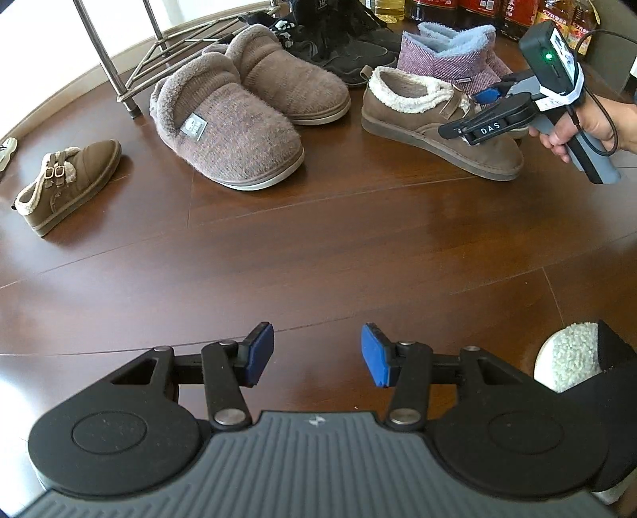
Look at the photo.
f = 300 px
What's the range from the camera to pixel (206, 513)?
0.034 m
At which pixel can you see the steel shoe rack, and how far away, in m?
(108, 65), 0.352 m
